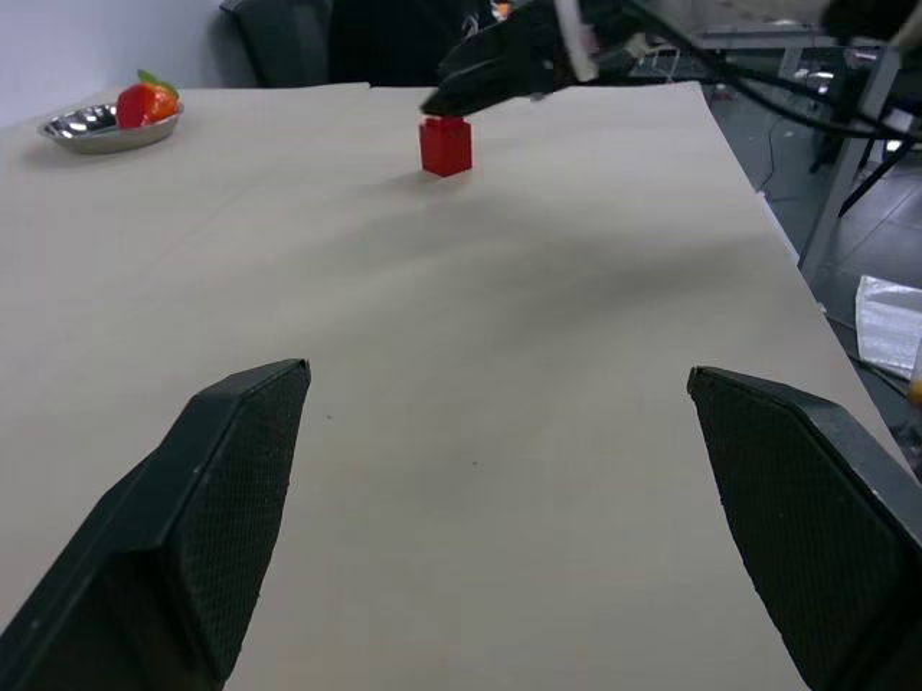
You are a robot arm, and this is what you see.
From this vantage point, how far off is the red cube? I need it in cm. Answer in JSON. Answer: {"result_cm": 46.9}
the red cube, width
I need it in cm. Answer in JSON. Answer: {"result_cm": 4.3}
